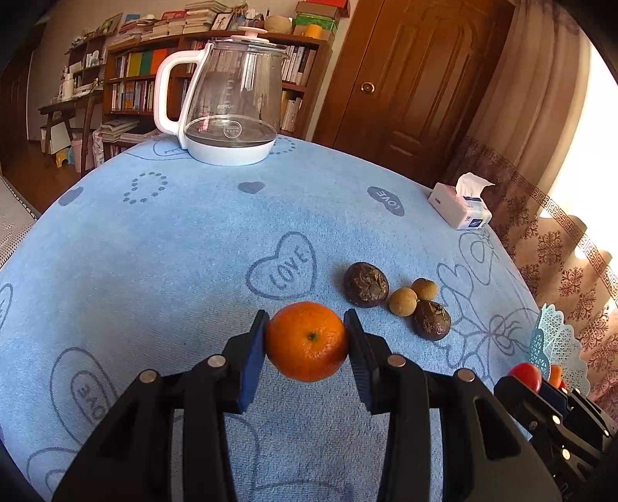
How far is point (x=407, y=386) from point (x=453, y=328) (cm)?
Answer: Point (x=453, y=328) lies at a distance from point (x=407, y=386) of about 18.9 centimeters.
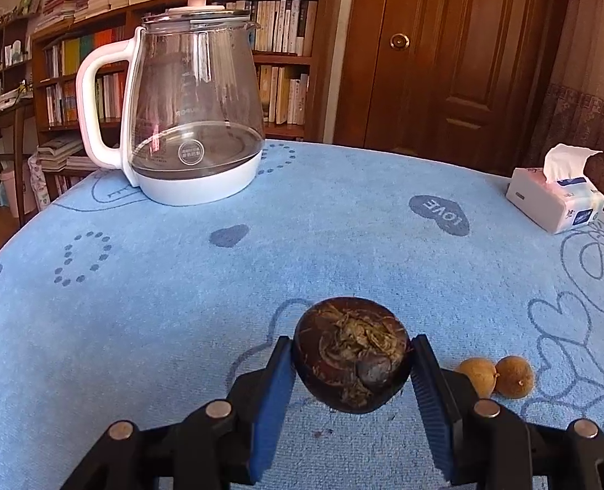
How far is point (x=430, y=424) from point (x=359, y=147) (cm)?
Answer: Point (x=359, y=147) lies at a distance from point (x=430, y=424) of about 136.5 centimeters.
